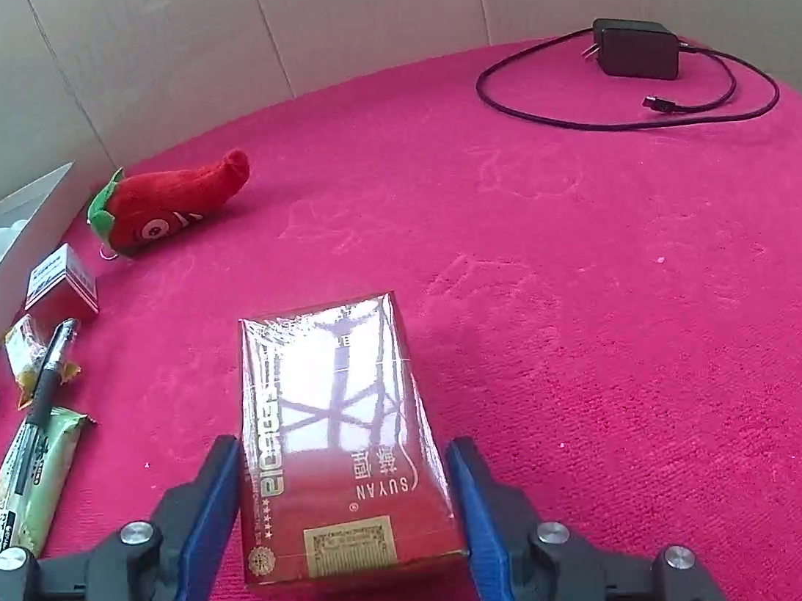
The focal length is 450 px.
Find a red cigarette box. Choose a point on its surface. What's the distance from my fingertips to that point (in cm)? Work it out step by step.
Where the fingertips would meet: pixel (348, 453), depth ~ 12.9 cm
Red cigarette box: pixel (343, 494), depth ~ 9.9 cm
Ahead = object depth - fingertip depth = 9.9 - 12.9 = -3.0 cm
Right of the fingertips ~ -0.1 cm
Down from the fingertips ~ 0.2 cm
Straight-line distance = sqrt(ahead**2 + right**2 + down**2) = sqrt((-3.0)**2 + (-0.1)**2 + 0.2**2) = 3.0 cm
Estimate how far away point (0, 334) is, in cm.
25.6
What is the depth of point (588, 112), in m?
0.24
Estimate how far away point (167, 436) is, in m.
0.16
